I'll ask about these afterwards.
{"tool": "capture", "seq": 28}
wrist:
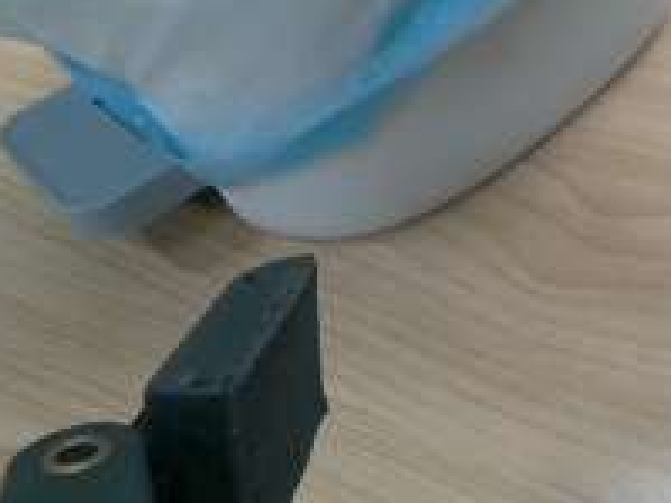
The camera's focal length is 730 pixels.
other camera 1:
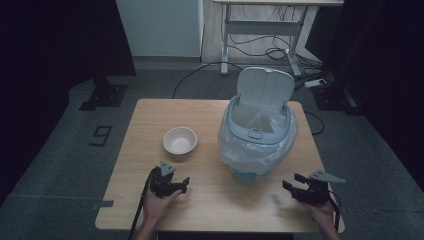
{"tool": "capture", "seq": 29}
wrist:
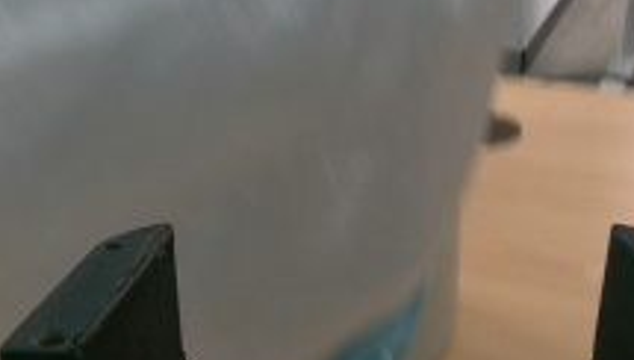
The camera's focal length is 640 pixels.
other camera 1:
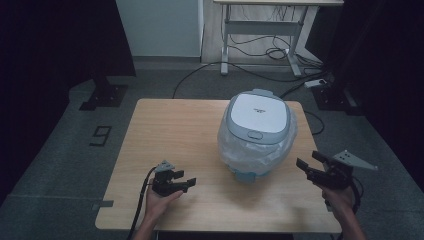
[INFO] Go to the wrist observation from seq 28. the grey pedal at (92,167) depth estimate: 20.1 centimetres.
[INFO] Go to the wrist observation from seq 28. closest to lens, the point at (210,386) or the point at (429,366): The point at (210,386).
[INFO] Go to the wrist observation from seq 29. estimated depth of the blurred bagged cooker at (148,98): 12.6 centimetres.
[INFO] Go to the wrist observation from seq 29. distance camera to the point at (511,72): 185.7 centimetres.
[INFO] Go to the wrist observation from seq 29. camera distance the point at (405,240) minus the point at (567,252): -19.1 centimetres.
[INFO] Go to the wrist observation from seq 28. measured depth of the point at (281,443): 8.3 centimetres.
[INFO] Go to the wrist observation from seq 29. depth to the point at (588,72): 181.8 centimetres.
